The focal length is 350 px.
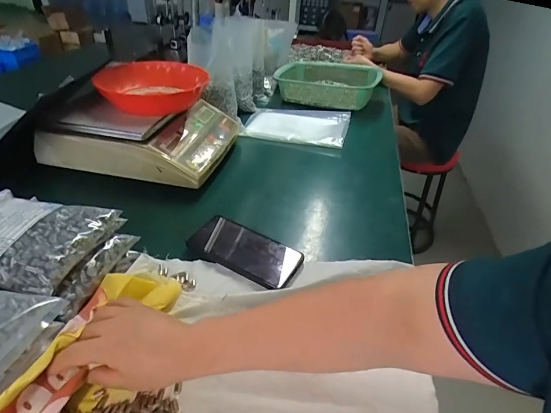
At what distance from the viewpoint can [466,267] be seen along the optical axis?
0.283 metres

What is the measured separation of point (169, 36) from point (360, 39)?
28.69 inches

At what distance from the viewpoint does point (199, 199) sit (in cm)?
63.8

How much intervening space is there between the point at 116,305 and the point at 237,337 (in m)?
0.135

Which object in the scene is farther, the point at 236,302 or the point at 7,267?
the point at 236,302

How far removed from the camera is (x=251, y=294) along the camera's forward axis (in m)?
0.444

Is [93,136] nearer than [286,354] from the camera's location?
No

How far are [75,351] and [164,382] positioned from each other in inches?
3.42

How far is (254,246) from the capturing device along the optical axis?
51.1 cm

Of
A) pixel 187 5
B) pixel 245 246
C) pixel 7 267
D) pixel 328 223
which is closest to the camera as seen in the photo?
pixel 7 267

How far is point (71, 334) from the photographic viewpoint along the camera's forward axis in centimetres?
34.5

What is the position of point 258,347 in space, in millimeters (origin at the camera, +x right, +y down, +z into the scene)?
(-16, 131, 328)

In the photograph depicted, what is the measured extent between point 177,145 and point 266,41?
55.5 centimetres

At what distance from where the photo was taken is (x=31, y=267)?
14.12 inches

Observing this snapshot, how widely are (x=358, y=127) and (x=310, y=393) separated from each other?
2.883 ft

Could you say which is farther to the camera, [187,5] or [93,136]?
[187,5]

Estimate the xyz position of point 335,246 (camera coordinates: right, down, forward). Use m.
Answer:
(0.093, 0.063, 0.549)

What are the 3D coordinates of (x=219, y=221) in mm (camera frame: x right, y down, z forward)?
(-87, 23, 547)

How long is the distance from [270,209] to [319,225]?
0.099 metres

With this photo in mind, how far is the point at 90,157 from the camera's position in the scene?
2.100 ft

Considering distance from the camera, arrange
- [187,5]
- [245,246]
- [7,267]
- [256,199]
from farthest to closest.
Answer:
[187,5]
[256,199]
[245,246]
[7,267]

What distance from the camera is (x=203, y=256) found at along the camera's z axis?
0.504 metres

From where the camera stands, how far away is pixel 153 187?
643mm
